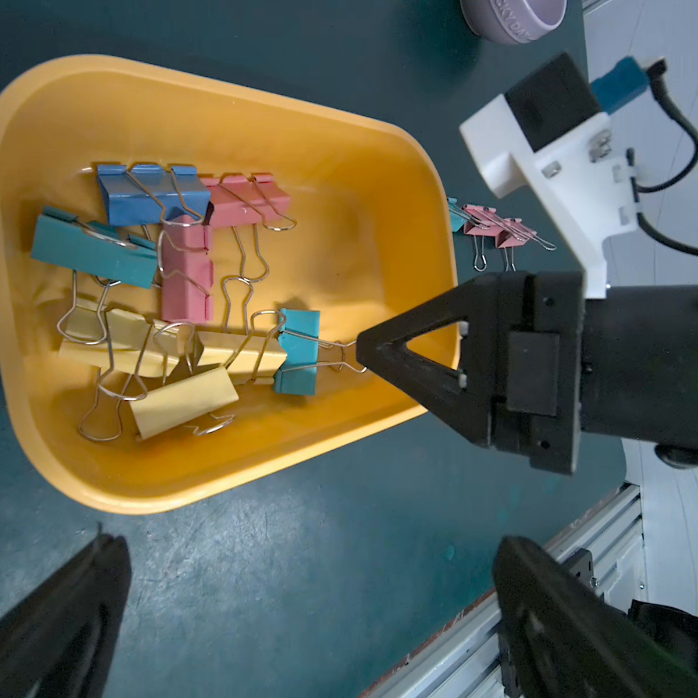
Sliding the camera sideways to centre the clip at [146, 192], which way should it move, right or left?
Left.

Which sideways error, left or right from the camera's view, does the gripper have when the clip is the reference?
Right.

